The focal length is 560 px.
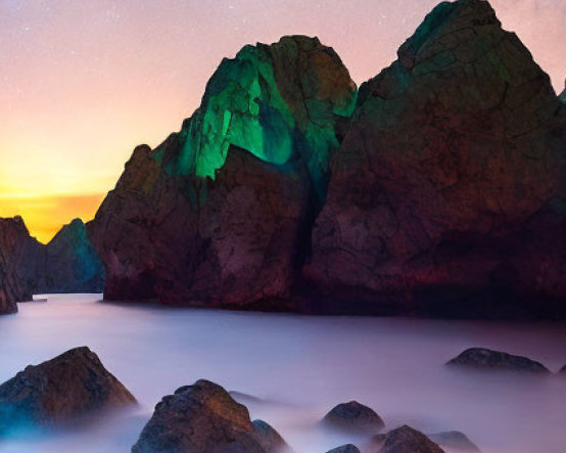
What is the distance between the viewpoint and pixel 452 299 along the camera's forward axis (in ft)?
36.0

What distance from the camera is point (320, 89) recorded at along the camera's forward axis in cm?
1419

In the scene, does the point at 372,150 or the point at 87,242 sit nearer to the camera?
the point at 372,150

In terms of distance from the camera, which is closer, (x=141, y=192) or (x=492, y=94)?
(x=492, y=94)

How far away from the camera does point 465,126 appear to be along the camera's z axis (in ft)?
33.0

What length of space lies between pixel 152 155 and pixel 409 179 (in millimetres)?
7541

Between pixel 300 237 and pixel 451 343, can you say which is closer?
pixel 451 343

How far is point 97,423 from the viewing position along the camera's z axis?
155 inches

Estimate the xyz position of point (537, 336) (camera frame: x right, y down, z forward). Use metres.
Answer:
(3.68, 1.60, 8.81)

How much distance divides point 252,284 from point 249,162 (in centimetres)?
271

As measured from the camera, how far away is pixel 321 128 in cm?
1361

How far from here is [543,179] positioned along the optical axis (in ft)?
31.7

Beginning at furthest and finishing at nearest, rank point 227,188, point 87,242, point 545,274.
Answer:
point 87,242
point 227,188
point 545,274

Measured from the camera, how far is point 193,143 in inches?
575

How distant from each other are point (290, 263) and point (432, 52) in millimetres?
5099

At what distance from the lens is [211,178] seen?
13.5m

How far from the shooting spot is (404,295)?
435 inches

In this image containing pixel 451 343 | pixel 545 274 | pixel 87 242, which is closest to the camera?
pixel 451 343

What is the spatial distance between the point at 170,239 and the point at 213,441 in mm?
10963

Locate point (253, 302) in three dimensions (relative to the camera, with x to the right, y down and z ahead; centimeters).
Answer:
(-68, 166, 1235)

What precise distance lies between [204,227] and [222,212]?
2.57 feet

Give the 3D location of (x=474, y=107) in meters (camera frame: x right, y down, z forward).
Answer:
(3.24, -2.06, 10.03)

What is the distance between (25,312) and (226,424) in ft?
32.1
